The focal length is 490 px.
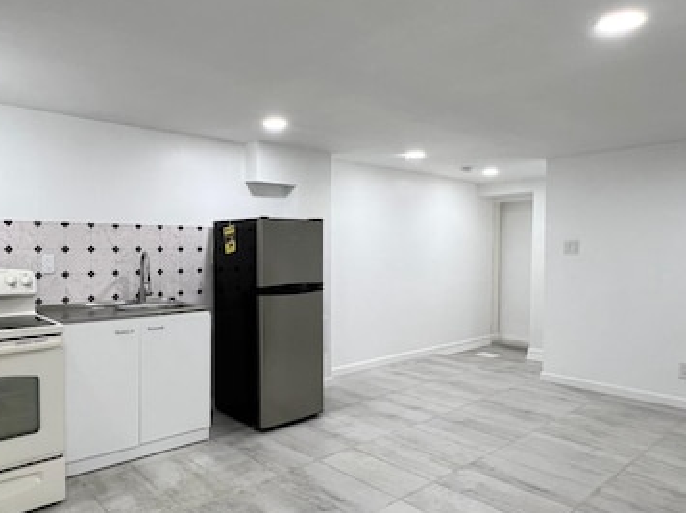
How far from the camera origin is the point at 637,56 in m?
2.51

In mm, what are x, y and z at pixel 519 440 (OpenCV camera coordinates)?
(1189, 1288, 3621)

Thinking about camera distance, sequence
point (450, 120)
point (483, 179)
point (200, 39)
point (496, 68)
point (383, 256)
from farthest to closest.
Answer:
point (483, 179) → point (383, 256) → point (450, 120) → point (496, 68) → point (200, 39)

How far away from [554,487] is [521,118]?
7.69 ft

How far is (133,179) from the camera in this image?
11.4 feet

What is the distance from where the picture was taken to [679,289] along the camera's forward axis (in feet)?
15.2

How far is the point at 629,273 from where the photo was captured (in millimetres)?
4854

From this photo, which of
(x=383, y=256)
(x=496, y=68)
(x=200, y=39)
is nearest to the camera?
(x=200, y=39)

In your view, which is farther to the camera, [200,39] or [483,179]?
[483,179]

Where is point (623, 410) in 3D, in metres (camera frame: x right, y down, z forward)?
(2.29, 1.29, 4.48)

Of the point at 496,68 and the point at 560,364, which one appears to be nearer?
the point at 496,68

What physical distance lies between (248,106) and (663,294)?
3.91 metres

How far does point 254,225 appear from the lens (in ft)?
11.5

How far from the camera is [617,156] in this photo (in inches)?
193

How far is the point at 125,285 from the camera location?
3.41 meters

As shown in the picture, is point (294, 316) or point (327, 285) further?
point (327, 285)

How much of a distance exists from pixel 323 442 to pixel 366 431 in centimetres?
40

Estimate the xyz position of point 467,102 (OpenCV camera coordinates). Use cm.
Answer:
(73, -94, 317)

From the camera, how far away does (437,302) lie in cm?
652

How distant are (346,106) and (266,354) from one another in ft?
5.90

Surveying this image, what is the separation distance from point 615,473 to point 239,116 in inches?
127

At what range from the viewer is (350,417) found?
3.95 m

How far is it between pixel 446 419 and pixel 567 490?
118 cm
